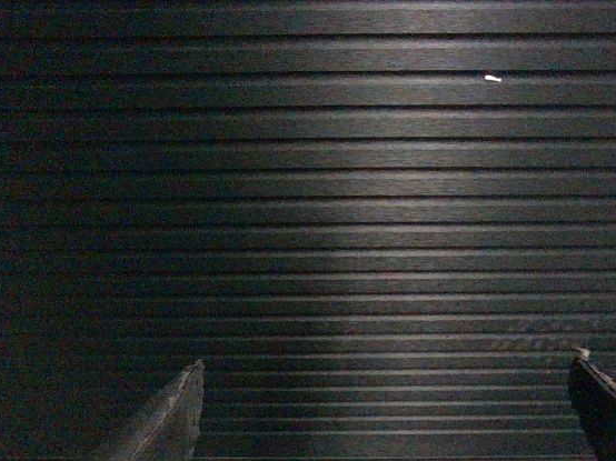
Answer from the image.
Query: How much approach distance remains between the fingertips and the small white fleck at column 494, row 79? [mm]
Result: Around 254 millimetres.
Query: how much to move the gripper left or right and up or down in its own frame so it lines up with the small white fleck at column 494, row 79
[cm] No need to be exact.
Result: Right: 9 centimetres, then up: 3 centimetres.
